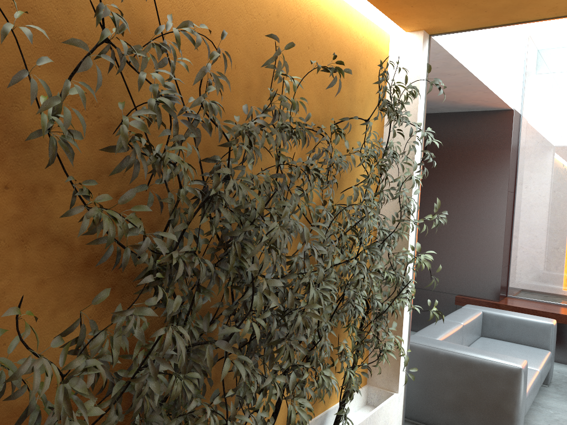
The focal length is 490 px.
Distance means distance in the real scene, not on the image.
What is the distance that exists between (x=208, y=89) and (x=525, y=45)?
6127 mm

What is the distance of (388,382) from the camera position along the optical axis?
11.8 ft

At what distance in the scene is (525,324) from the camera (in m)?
5.06

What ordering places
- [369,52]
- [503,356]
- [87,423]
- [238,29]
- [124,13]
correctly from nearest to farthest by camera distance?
1. [87,423]
2. [124,13]
3. [238,29]
4. [369,52]
5. [503,356]

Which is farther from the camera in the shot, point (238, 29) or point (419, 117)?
point (419, 117)

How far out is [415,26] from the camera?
11.1 feet

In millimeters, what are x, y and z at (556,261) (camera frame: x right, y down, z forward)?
(3448, 618, 6195)

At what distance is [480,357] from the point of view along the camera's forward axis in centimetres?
368

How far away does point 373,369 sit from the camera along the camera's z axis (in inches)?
144

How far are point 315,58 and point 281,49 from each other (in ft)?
1.10

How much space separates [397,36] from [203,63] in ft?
6.51

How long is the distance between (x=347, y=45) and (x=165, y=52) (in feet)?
5.28

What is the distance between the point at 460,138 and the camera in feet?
21.1

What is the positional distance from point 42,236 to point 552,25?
5771 millimetres

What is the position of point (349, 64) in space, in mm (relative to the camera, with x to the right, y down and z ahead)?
(417, -942, 3123)

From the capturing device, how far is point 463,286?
639cm

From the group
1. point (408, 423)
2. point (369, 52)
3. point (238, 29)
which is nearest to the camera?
point (238, 29)

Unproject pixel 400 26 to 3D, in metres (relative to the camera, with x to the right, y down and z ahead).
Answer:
(0.81, -1.29, 3.41)

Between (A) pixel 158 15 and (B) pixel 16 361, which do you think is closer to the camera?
(B) pixel 16 361

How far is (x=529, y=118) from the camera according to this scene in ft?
20.9

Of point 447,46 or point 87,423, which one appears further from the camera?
point 447,46

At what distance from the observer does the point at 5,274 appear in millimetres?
1486

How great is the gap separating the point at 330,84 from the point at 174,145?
2.97 ft
